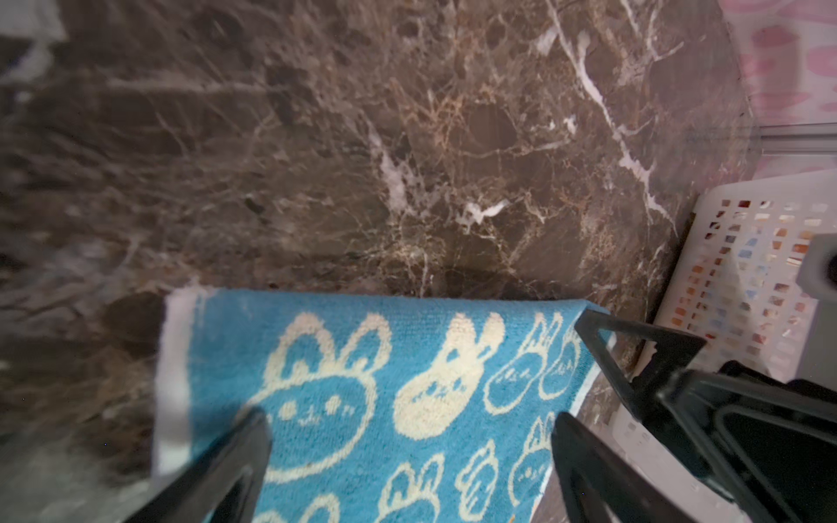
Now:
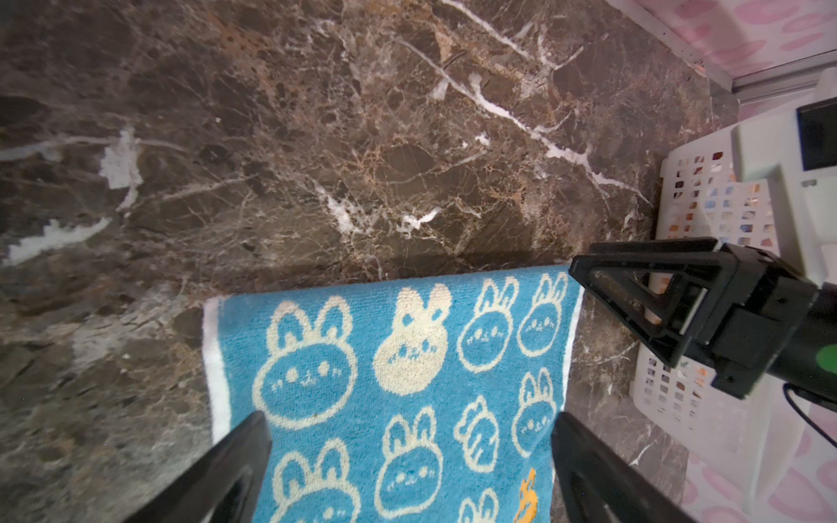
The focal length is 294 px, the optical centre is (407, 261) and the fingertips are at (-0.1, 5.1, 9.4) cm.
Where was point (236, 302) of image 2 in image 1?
[226, 303]
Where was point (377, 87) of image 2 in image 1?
[479, 6]
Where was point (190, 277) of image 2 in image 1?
[146, 240]
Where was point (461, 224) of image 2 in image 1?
[523, 227]
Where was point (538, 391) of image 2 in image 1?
[543, 438]
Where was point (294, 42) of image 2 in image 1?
out of view
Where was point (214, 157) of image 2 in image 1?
[219, 35]
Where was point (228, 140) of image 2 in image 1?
[248, 10]
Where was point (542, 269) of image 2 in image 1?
[582, 306]
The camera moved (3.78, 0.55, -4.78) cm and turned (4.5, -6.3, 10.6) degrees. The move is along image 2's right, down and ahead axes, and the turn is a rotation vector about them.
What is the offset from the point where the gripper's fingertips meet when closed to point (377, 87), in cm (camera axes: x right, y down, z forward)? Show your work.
Match in image 1: (479, 6)
Lens distortion: small
With the camera's turn undone = (479, 6) rotated by (-4.5, 6.3, -10.6) degrees = (463, 27)
Disparity in x = 463 - 377 = 86 px
Pixels from centre = 463 - 407 = 56 px
Depth = (focal length × move right - pixels from centre × move ahead) / disparity = (294 × 3.78 - 56 × (-4.78)) / 86 = (1111.32 - (-267.68)) / 86 = 1379 / 86 = 16.0 cm
Right of the camera ≈ -1.6 cm
Down from the camera ≈ -8.8 cm
From the fingertips = (right, down, depth) - fingertips = (-1.6, -8.8, 16.0) - (-0.1, 5.1, 9.4) = (-1.5, -13.9, 6.6) cm
Between the fingers? no
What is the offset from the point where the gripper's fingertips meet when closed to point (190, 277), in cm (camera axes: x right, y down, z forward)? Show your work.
Match in image 1: (146, 240)
Lens distortion: small
With the camera's turn undone = (146, 240) rotated by (-4.5, 6.3, -10.6) degrees = (201, 305)
Disparity in y = 305 - 277 = 28 px
Pixels from centre = 305 - 261 = 44 px
Depth = (focal length × move down - pixels from centre × move ahead) / disparity = (294 × 0.55 - 44 × (-4.78)) / 28 = (161.7 - (-210.32)) / 28 = 372.02 / 28 = 13.3 cm
Right of the camera = (x - centre x) × depth / focal length = (190 - 407) × 13.3 / 294 = -9.8 cm
Down from the camera = (y - centre y) × depth / focal length = (277 - 261) × 13.3 / 294 = 0.7 cm
From the fingertips = (right, down, depth) - fingertips = (-9.8, 0.7, 13.3) - (-0.1, 5.1, 9.4) = (-9.7, -4.4, 3.9) cm
Between the fingers? no
